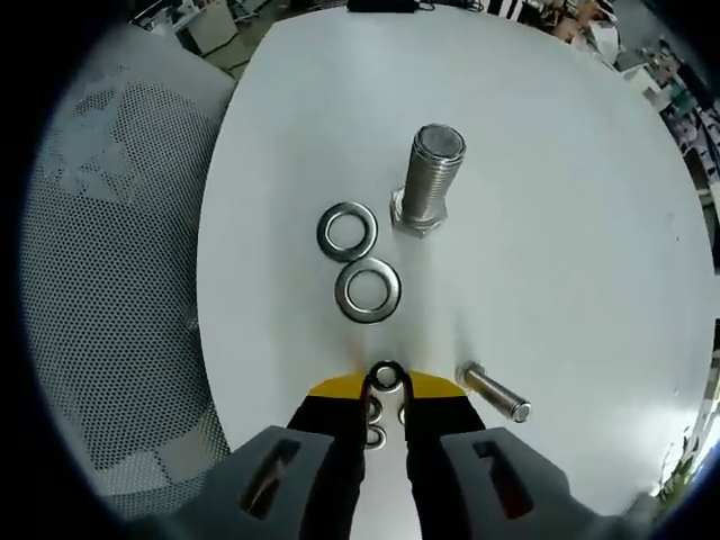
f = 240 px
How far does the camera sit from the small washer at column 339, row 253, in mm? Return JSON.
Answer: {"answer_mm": 134}
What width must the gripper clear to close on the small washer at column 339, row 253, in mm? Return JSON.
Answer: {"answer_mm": 36}
